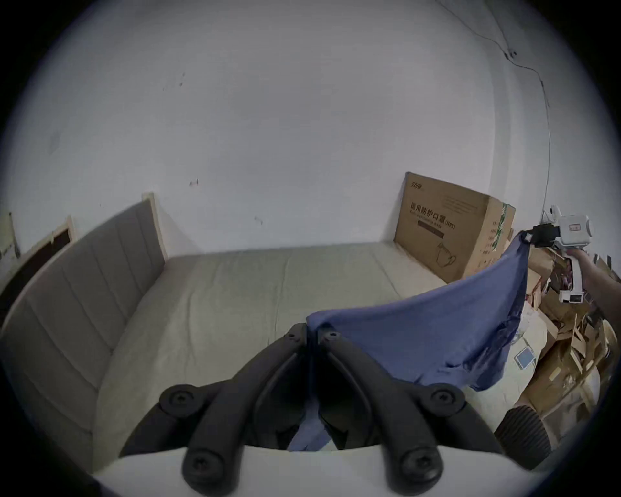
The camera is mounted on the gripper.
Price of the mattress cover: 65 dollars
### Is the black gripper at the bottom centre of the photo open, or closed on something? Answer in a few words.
Closed on the blue cloth

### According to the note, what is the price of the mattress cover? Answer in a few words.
65 dollars

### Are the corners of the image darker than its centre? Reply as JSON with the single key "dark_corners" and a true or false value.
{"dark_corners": true}

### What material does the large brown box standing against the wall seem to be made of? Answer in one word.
Cardboard

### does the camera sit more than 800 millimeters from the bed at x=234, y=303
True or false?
false

